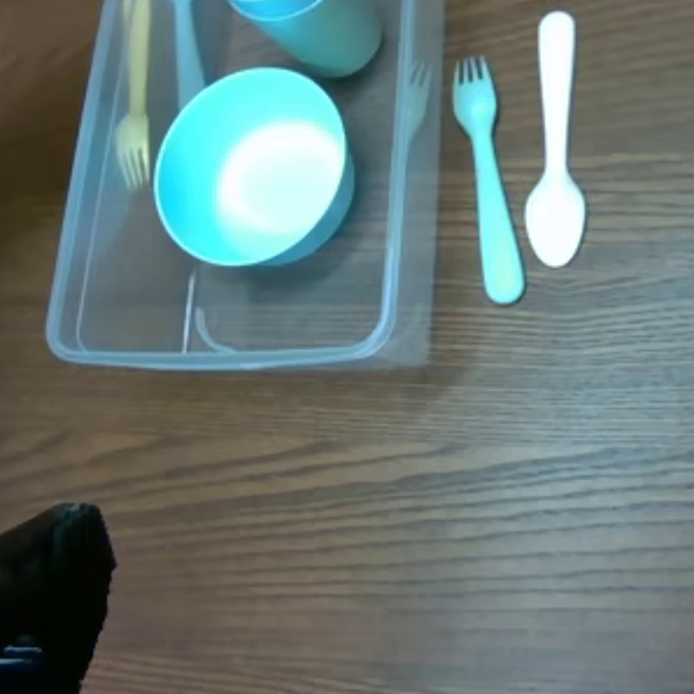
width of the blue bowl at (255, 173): 11.2 cm
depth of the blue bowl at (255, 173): 46.7 cm
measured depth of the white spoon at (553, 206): 42.5 cm
